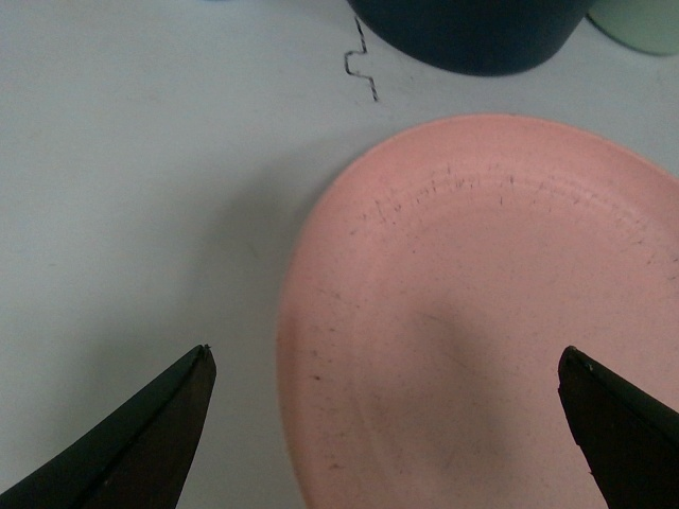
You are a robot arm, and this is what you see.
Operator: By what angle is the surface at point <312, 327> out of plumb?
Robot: 52 deg
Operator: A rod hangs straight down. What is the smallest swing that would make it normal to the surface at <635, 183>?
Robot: 45 deg
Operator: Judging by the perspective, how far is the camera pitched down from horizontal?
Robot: 62 deg
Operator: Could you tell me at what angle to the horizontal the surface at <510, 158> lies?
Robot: 36 deg
